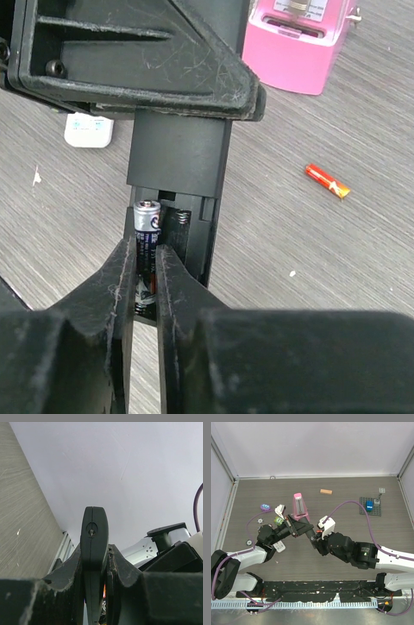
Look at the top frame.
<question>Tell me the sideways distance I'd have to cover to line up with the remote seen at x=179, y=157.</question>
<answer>Something like 1.3 centimeters right.</answer>
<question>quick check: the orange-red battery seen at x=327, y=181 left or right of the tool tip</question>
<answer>From what I can see, right.</answer>
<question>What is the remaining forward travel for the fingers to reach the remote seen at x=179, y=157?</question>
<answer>Estimated 2.2 centimeters.</answer>
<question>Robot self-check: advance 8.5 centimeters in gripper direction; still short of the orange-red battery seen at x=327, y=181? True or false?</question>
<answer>true</answer>
